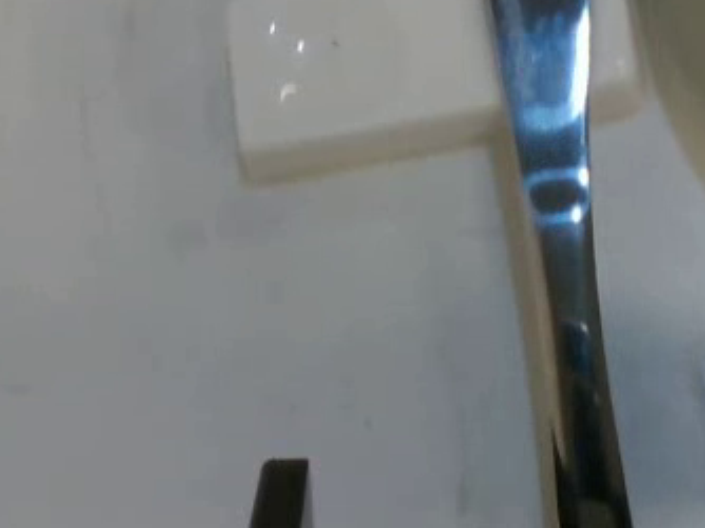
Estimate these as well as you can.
Say the depth of the small white rectangular block located at [359, 64].
1) 8.9 cm
2) 23.2 cm
3) 14.4 cm
4) 37.4 cm
=> 2)
depth of the long silver table knife located at [549, 218]
1) 45.9 cm
2) 22.8 cm
=> 2)
Looking at this photo, what's the depth of the spot at pixel [644, 214]?
1) 23.3 cm
2) 15.0 cm
=> 1)
